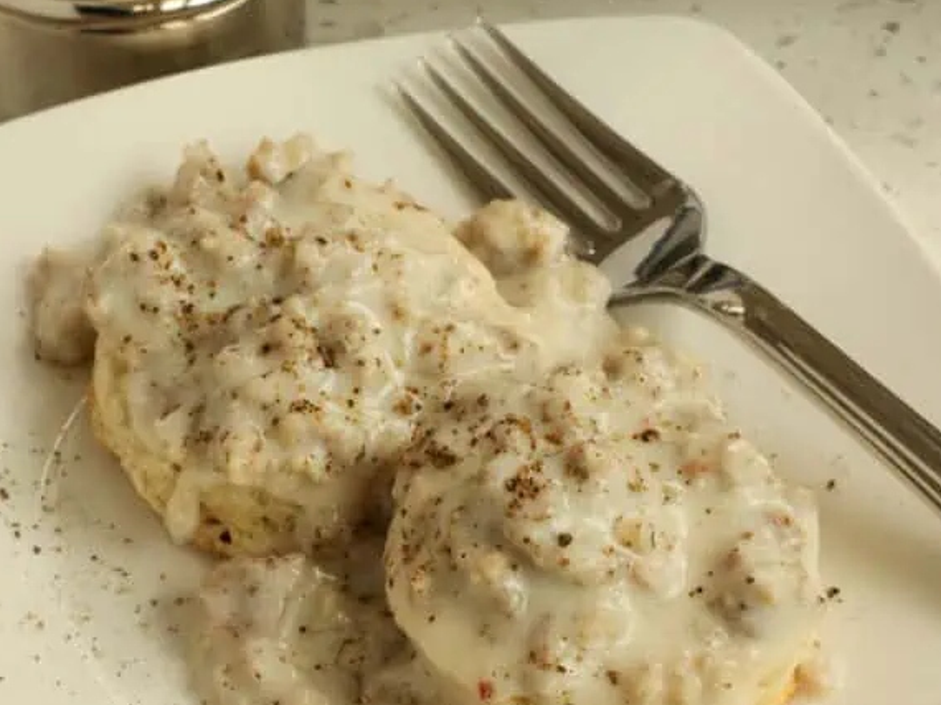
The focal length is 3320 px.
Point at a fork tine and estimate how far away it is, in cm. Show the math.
Pixel: (524, 165)
Opposite edges: (420, 66), (605, 241)
Size in pixels = sqrt((605 - 420)**2 + (241 - 66)**2) = 255 px
True size ~ 4.1 cm
Distance = focal length * true size / size in pixels = 3320 * 4.1 / 255 = 53.4 cm
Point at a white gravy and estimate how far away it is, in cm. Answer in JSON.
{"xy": [471, 506], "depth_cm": 45.7}
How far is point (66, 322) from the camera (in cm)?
50.2
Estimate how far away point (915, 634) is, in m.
0.471
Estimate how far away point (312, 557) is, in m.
0.481
